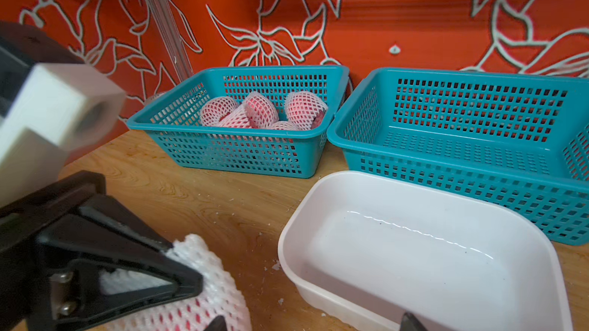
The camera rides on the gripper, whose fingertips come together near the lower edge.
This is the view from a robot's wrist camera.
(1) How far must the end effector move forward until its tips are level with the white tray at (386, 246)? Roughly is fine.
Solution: 0.19 m
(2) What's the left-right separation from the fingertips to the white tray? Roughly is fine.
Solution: 0.09 m to the right
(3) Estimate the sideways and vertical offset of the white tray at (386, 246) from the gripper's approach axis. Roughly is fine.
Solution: 0.09 m to the right, 0.12 m down
